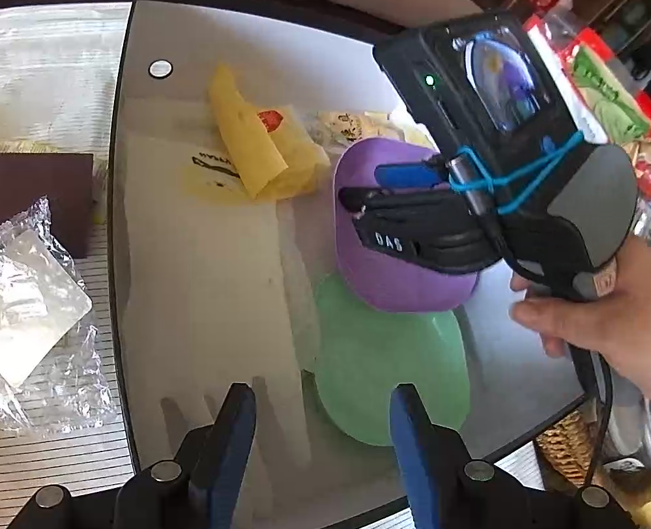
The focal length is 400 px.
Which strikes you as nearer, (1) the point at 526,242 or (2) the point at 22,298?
(1) the point at 526,242

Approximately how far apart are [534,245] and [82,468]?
24.2 centimetres

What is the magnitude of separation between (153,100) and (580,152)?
30.7 centimetres

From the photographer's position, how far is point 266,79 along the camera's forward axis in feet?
1.04

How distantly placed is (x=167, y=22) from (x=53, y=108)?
123 millimetres

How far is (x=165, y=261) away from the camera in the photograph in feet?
0.63

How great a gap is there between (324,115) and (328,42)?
6.6 centimetres

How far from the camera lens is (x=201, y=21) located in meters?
0.25

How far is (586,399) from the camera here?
203mm

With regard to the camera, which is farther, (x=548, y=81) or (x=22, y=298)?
(x=22, y=298)

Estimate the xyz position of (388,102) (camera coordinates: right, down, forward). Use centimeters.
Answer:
(6.3, -16.5, 38.4)

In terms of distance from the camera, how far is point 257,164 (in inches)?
9.82

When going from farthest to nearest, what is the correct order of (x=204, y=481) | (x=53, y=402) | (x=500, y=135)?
(x=53, y=402)
(x=500, y=135)
(x=204, y=481)

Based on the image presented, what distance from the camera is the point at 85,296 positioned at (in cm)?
18.2

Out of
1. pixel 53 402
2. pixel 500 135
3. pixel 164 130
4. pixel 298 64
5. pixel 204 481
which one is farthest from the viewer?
pixel 298 64

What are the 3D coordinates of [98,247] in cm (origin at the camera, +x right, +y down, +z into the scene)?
(-14.5, -1.3, 23.0)

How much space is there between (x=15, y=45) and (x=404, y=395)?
1.462ft

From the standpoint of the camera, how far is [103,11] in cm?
32.1

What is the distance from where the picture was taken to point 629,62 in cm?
193.4

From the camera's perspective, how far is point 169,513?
64 millimetres

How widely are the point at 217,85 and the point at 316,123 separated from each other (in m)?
0.09

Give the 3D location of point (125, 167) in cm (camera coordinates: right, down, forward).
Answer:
(-12.3, -6.2, 22.2)

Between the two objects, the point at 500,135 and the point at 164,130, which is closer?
the point at 500,135
